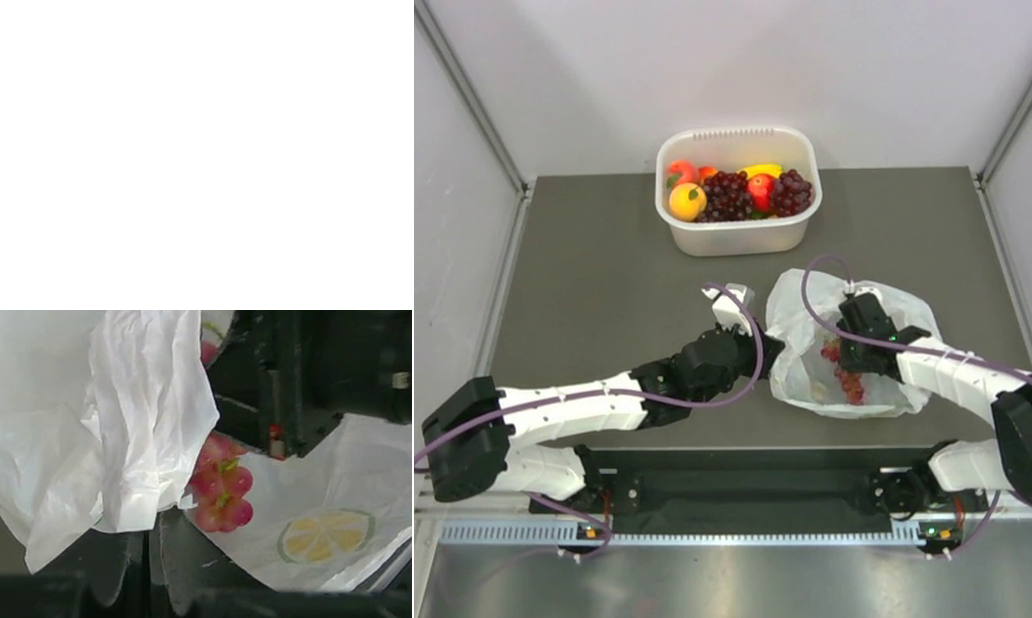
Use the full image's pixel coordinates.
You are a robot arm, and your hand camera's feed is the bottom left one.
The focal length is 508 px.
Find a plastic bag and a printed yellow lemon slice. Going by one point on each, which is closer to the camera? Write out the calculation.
Plastic bag: at (21, 334), depth ≈ 24.5 cm
Printed yellow lemon slice: at (326, 536), depth ≈ 32.6 cm
Comparison: 24.5 < 32.6
Answer: plastic bag
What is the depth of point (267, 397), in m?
0.25
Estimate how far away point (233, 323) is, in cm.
25.6
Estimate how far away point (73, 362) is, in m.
0.25
